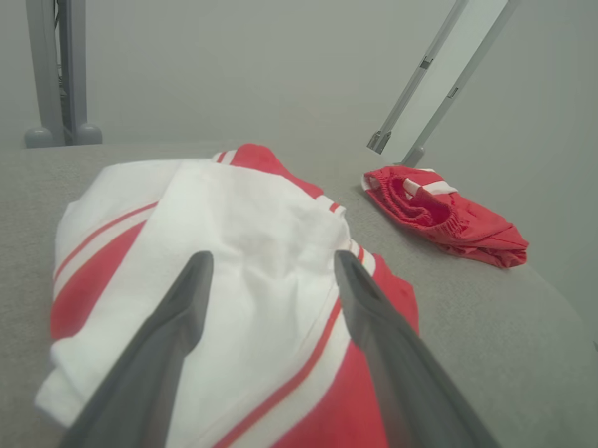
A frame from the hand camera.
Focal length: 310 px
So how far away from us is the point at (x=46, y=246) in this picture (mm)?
157 millimeters
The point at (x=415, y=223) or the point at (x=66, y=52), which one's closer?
the point at (x=415, y=223)
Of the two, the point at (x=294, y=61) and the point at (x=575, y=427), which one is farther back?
the point at (x=294, y=61)
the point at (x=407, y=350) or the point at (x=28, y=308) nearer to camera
the point at (x=407, y=350)
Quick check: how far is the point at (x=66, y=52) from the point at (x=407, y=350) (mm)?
567 millimeters
